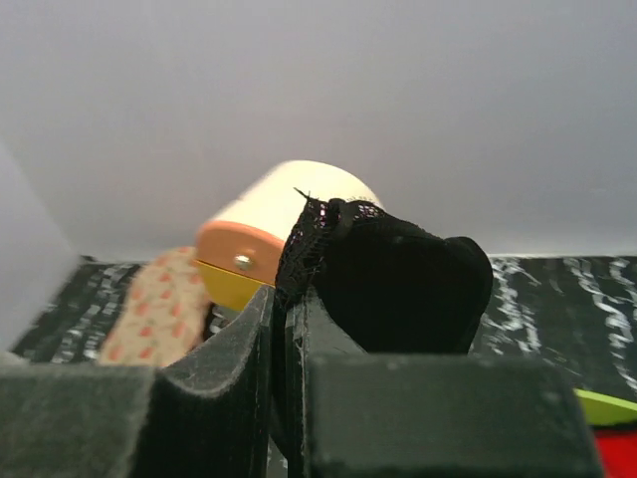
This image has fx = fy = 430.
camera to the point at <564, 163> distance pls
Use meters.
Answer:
Approx. 0.661 m.
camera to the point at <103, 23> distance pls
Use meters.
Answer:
Approx. 0.643 m.
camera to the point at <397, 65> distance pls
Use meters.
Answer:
Approx. 0.617 m.
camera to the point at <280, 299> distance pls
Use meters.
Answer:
Approx. 0.135 m.
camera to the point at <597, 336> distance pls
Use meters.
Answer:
Approx. 0.604 m.
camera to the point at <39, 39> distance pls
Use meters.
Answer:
Approx. 0.671 m.
